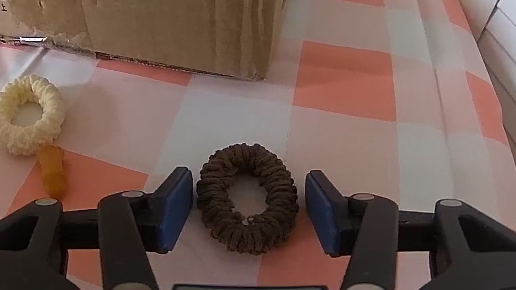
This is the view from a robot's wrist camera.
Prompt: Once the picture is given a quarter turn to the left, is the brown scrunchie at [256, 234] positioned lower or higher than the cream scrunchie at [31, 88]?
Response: higher

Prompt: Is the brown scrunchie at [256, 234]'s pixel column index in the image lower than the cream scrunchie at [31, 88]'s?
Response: no

